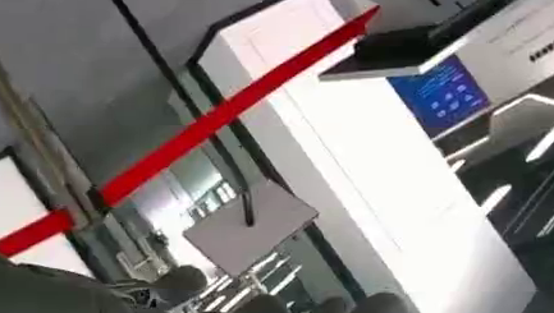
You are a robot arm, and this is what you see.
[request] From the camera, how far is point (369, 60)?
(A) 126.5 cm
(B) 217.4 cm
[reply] A
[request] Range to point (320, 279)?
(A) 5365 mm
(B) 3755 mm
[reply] B
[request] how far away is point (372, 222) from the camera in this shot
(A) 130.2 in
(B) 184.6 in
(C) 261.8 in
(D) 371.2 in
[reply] A
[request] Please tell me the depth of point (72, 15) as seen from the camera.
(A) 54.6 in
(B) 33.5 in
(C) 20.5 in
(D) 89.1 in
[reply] D
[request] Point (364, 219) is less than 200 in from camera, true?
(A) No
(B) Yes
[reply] B
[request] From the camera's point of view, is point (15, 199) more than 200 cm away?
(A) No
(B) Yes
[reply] B
